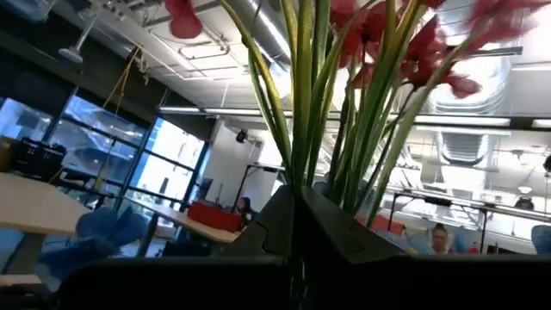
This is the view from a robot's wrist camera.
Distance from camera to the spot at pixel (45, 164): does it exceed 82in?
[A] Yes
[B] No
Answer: [A] Yes
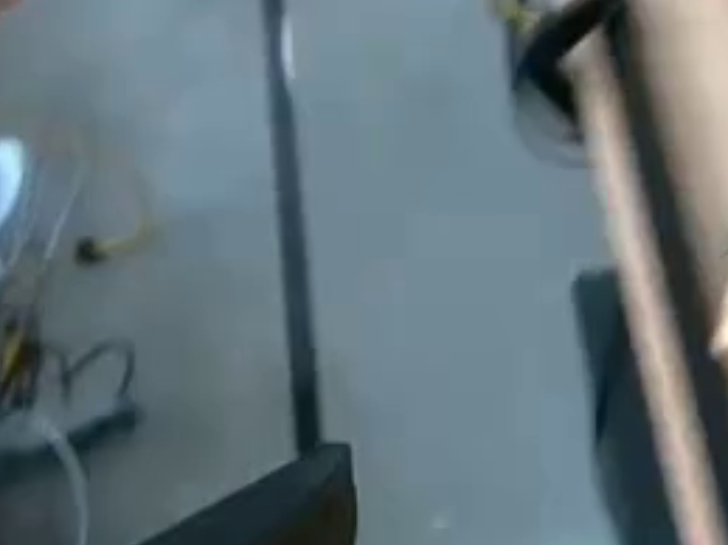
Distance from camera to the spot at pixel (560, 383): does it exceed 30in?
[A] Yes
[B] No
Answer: [A] Yes
